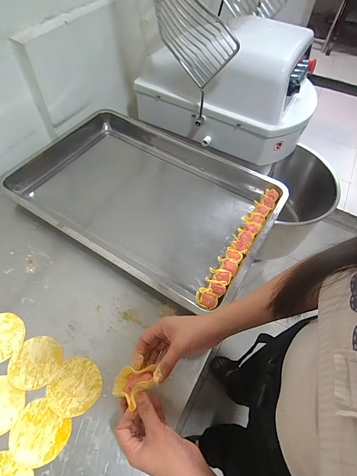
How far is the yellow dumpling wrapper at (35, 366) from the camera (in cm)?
45.3
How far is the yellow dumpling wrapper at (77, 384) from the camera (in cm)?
43.6
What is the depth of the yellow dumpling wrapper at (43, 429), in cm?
40.1
